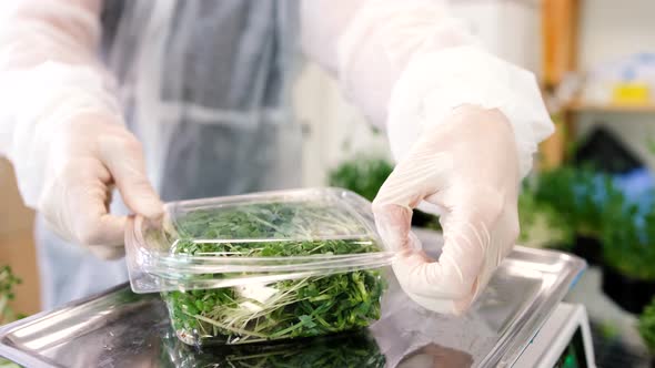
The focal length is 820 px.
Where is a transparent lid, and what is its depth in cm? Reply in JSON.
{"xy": [252, 239], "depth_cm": 51.1}
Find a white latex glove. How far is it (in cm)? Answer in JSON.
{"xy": [464, 201], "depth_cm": 51.9}
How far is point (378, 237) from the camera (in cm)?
52.6
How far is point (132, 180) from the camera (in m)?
0.61
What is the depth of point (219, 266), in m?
0.49
